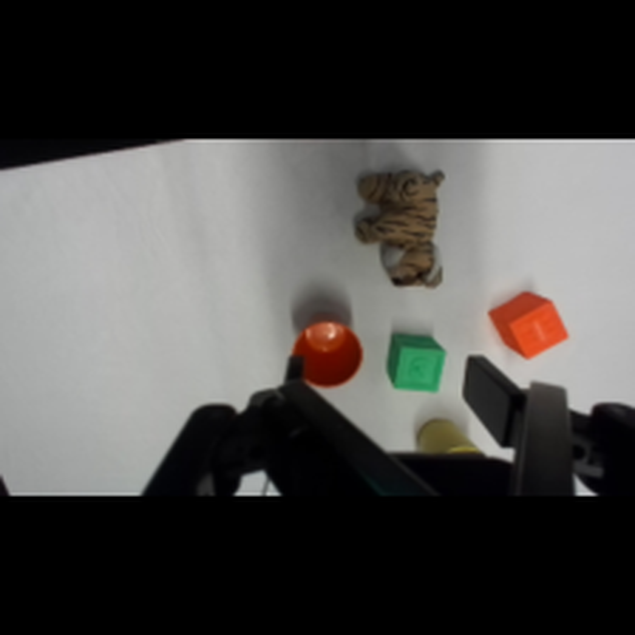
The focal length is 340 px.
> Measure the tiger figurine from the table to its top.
2.1 inches
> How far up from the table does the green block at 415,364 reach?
1.9 inches
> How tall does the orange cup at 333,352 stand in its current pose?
2.5 inches
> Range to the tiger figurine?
14.8 inches
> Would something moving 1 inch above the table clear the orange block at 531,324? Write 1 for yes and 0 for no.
0
